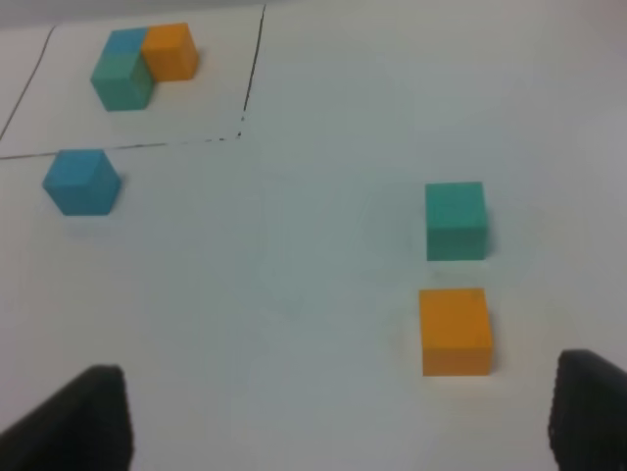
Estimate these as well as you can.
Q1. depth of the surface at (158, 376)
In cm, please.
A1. 38.9 centimetres.

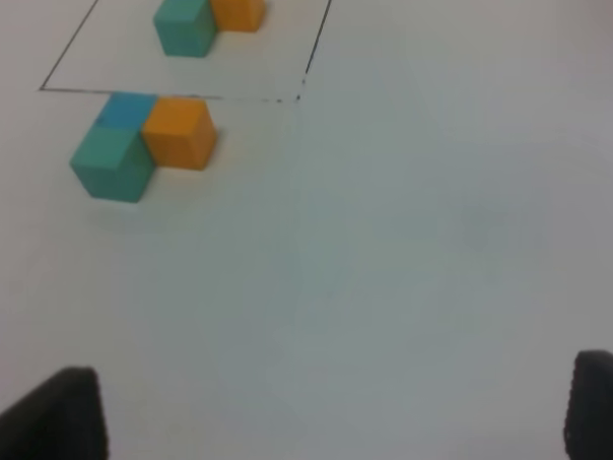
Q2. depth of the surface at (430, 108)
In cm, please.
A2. 49.7 centimetres.

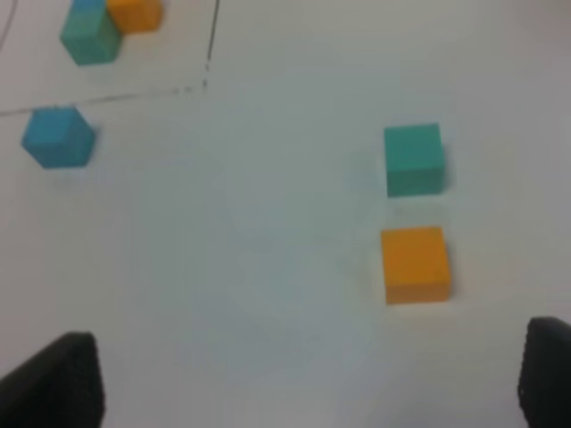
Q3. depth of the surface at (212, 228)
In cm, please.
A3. 41.4 centimetres.

